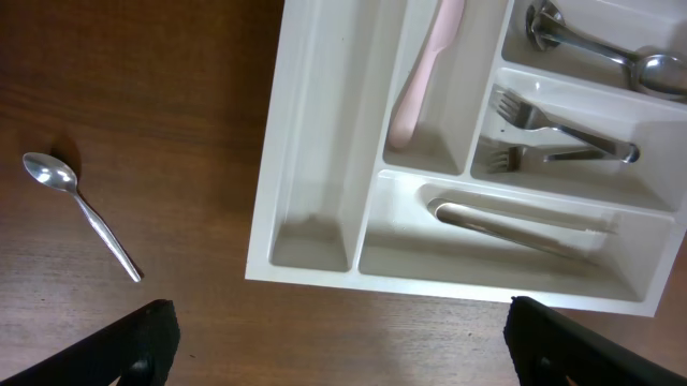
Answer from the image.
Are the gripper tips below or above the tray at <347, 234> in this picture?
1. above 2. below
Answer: 2
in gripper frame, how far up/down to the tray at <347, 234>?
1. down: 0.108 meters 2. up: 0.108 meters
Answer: 1
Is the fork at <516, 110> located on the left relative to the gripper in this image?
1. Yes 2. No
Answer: 2
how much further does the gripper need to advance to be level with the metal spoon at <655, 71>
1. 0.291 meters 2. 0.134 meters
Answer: 1
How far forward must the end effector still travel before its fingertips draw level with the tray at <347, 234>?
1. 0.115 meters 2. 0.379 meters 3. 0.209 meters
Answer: 3
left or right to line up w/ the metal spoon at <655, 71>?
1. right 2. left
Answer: 1
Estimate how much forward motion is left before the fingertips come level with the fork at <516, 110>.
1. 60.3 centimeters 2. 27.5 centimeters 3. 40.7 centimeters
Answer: 2
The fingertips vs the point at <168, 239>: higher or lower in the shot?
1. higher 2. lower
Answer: 2
